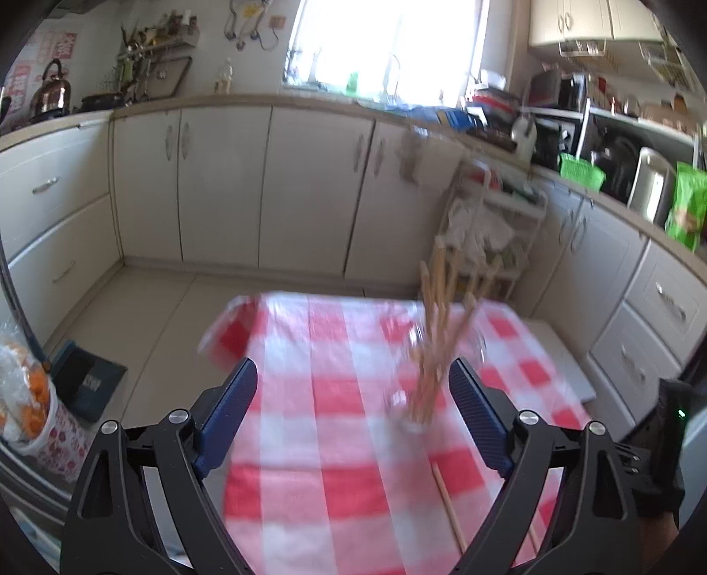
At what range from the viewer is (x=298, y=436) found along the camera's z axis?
230 millimetres

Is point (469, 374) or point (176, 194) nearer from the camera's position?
point (469, 374)

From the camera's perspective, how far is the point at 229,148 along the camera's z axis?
819 mm

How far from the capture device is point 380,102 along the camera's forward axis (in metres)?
1.23

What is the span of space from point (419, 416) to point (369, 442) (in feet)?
0.20

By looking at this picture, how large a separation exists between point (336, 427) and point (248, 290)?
0.94 meters

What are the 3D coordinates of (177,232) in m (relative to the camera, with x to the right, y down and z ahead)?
(-0.733, -0.235, 0.966)

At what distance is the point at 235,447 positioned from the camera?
202 mm

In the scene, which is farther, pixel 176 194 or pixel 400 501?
pixel 176 194

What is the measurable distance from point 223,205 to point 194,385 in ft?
2.17

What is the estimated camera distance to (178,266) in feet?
3.47

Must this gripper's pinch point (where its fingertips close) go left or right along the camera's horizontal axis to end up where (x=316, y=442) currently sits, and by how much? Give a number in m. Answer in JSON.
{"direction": "left", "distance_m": 0.033}

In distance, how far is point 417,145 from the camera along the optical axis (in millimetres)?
800

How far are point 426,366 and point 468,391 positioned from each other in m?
0.16

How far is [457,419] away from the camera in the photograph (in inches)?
10.90

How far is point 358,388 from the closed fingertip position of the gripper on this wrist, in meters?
0.18

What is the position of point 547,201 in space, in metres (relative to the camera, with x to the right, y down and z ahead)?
(0.766, -0.339, 0.824)

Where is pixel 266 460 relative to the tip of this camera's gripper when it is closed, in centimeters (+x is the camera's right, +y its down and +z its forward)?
(-7.6, 12.0, 7.0)

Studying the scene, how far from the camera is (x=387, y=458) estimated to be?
0.742ft

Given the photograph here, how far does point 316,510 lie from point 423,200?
40.07 inches

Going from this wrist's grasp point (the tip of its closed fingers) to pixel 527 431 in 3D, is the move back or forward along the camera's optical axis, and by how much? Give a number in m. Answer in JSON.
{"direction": "back", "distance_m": 0.070}

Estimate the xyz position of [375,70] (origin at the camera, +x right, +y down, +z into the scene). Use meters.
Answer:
(0.137, -1.221, 1.167)

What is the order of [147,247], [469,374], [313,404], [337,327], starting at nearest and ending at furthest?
1. [469,374]
2. [313,404]
3. [337,327]
4. [147,247]

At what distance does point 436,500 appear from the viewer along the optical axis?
0.19 metres

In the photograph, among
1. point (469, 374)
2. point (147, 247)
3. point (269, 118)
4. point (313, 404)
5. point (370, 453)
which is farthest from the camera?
point (147, 247)

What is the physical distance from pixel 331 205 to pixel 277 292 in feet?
1.39
